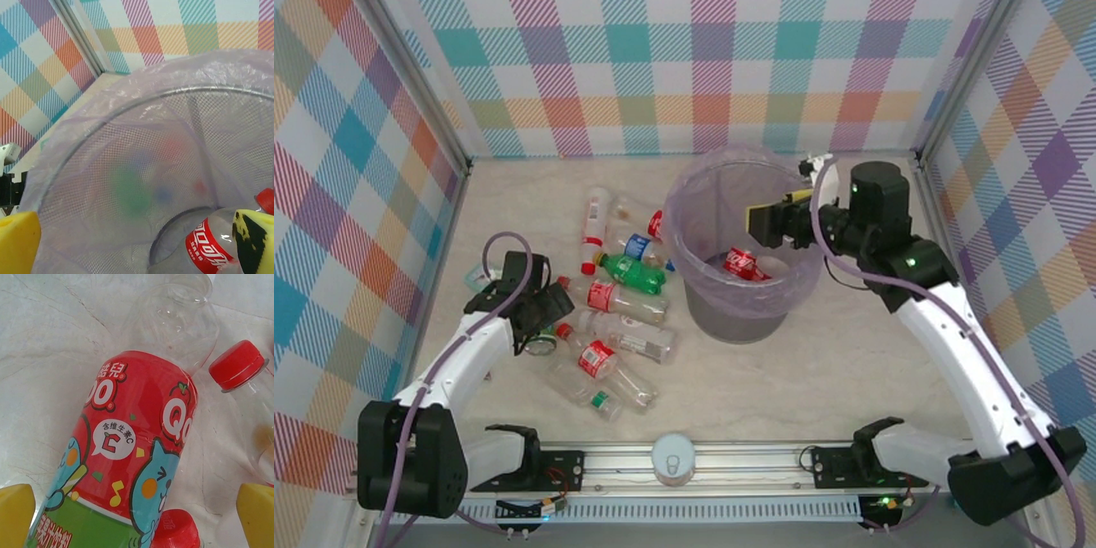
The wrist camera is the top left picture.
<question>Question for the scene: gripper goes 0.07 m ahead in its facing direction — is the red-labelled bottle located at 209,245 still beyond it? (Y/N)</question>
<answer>Y</answer>
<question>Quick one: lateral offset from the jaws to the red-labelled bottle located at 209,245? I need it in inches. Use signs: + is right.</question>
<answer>+3.6</answer>
